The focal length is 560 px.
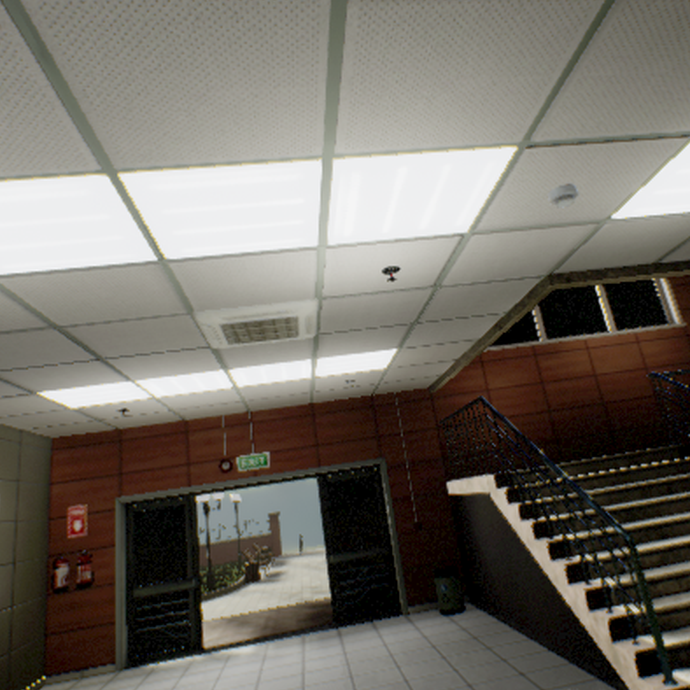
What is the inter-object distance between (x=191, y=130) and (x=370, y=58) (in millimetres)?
815

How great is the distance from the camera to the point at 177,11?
5.74 feet

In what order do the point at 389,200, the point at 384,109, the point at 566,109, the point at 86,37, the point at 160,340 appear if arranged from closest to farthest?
the point at 86,37 → the point at 384,109 → the point at 566,109 → the point at 389,200 → the point at 160,340

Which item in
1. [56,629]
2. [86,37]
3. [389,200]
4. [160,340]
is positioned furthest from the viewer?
[56,629]

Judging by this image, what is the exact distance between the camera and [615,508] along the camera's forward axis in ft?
19.7

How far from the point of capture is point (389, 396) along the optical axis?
9502 millimetres

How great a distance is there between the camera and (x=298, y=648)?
7732 mm

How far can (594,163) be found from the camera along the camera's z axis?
3016 millimetres

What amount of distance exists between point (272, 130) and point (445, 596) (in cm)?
756

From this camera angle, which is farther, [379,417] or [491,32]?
[379,417]

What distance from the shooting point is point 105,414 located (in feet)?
25.7

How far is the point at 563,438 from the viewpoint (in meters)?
9.51

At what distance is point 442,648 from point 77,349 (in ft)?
16.6

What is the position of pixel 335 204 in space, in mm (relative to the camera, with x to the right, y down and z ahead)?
(-48, -803, 3089)

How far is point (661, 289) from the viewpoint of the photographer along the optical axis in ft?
34.5

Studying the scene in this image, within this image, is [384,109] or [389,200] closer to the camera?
[384,109]

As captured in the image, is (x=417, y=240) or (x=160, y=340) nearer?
(x=417, y=240)

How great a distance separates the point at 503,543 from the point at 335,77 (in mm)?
6455

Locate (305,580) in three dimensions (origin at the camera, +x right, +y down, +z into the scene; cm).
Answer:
(-125, 768, 1937)

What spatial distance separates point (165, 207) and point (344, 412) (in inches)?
267

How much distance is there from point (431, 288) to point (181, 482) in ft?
19.4

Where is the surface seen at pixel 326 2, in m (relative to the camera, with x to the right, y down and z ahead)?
(-0.06, -1.14, 1.78)

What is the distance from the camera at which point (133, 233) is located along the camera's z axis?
10.3 ft
